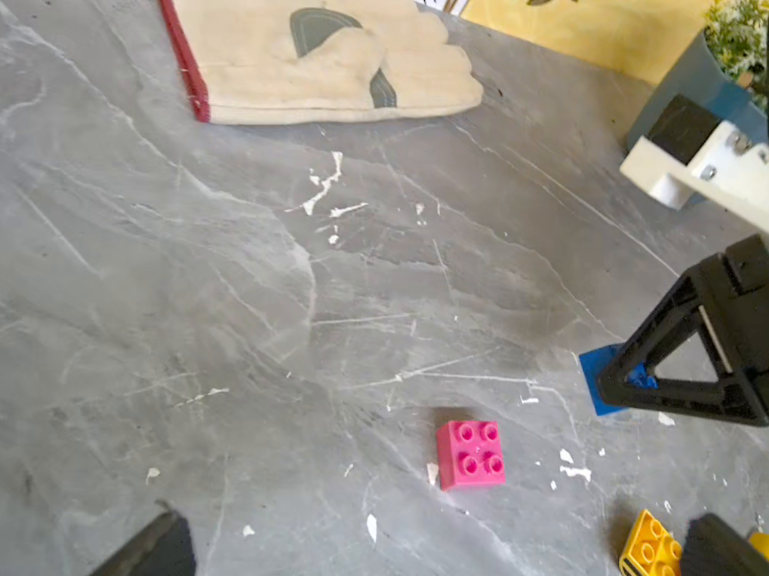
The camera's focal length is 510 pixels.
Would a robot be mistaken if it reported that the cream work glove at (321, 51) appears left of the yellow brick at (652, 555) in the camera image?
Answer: no
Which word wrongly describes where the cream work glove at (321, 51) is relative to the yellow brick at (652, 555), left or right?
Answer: right
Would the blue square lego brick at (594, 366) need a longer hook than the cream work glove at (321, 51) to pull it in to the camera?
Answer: no
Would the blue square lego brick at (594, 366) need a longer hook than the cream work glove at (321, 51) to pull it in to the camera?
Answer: no
